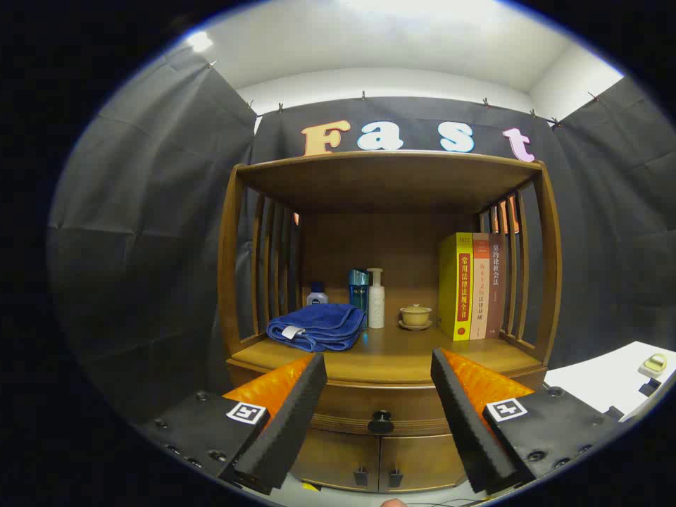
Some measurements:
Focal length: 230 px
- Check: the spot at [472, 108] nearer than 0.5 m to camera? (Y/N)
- N
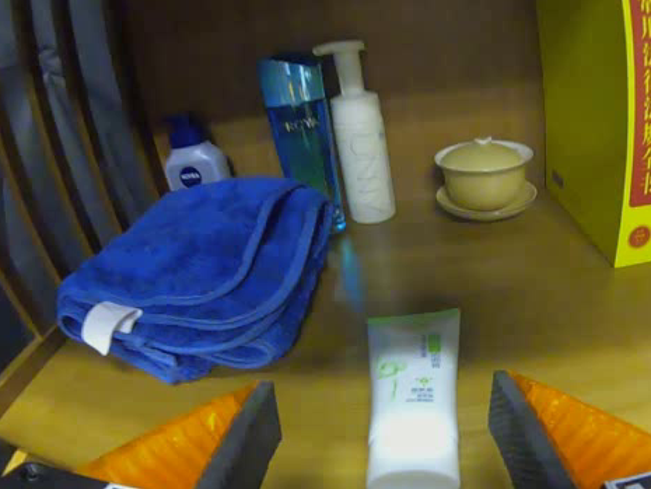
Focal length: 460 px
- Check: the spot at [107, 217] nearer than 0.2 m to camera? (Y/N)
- N
